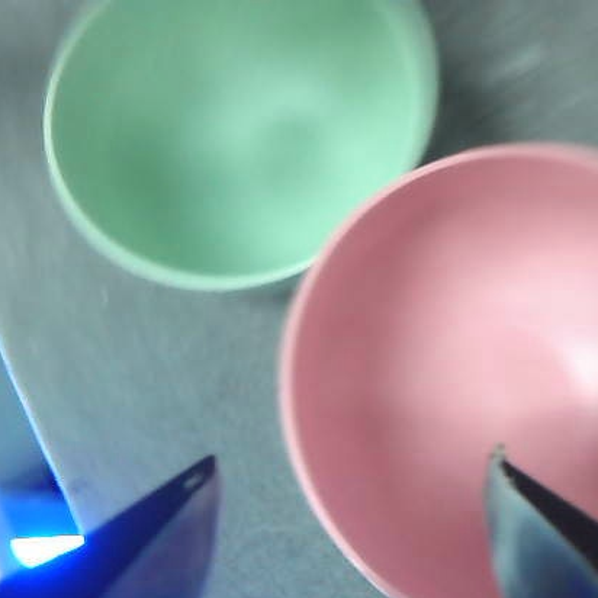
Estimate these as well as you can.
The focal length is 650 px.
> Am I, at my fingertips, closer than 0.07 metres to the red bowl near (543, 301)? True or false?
false
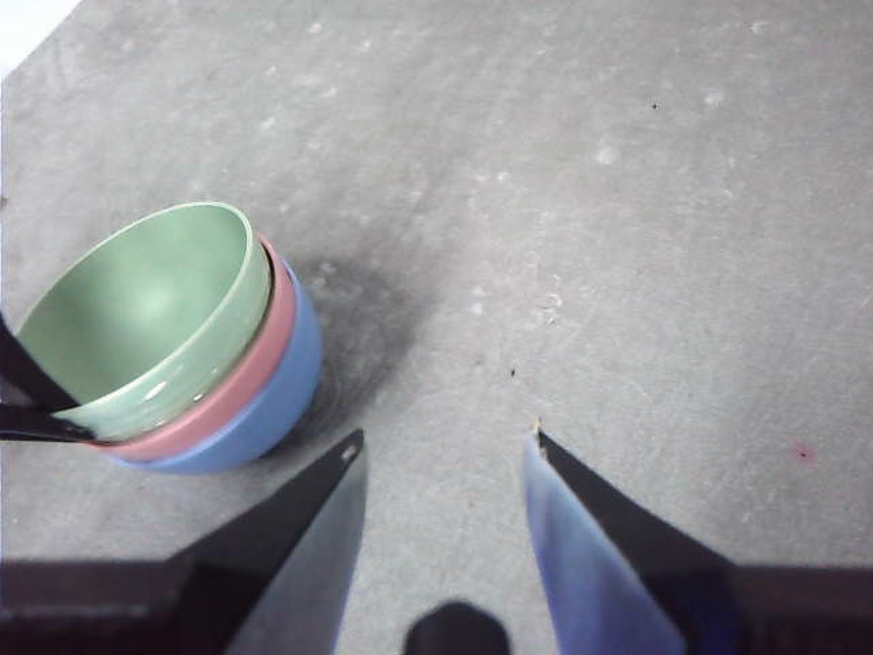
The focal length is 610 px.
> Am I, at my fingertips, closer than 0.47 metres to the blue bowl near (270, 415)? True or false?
true
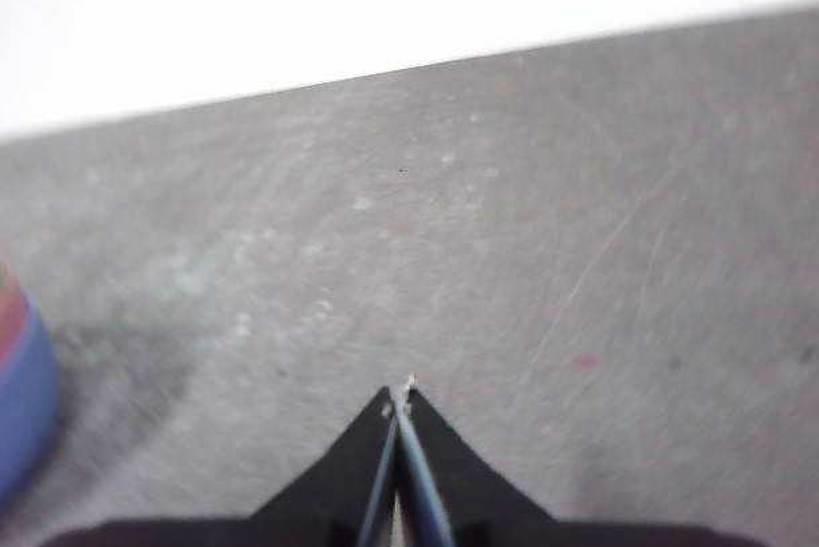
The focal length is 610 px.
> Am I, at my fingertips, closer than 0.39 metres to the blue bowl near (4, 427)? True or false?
true
